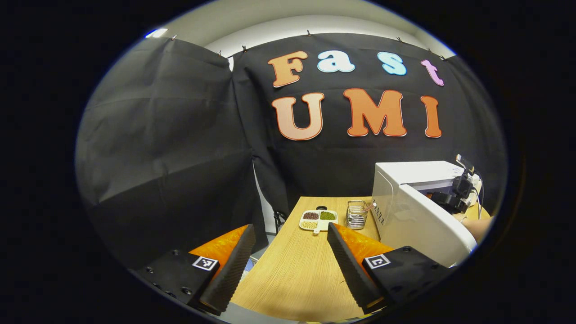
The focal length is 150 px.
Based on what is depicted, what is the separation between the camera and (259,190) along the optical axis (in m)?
1.099

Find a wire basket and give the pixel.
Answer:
(357,214)

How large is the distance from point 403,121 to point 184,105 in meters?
1.190

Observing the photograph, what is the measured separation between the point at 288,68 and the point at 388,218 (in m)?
1.078

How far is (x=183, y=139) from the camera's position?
20.75 inches

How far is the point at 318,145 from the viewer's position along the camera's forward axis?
844 mm

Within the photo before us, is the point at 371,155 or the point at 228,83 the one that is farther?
the point at 228,83

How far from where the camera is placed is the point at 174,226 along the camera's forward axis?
16.44 inches

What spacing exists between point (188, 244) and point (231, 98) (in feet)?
3.509

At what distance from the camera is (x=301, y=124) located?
84.3 centimetres

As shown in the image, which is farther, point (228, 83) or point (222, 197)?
point (228, 83)

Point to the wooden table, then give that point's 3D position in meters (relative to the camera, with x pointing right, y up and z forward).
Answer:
[297,270], at (0.028, -0.351, 0.318)

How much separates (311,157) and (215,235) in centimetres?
76.7

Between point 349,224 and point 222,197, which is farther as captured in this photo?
point 222,197

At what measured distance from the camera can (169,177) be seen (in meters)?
0.442

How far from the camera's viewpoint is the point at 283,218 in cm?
115.2

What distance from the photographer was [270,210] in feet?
3.800

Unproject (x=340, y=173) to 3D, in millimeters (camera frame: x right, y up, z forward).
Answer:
(323, -53, 840)

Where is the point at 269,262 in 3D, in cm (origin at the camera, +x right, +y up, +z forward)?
(-5.7, -35.0, 36.0)

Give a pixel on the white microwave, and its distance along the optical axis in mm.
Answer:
(407, 178), 329 mm
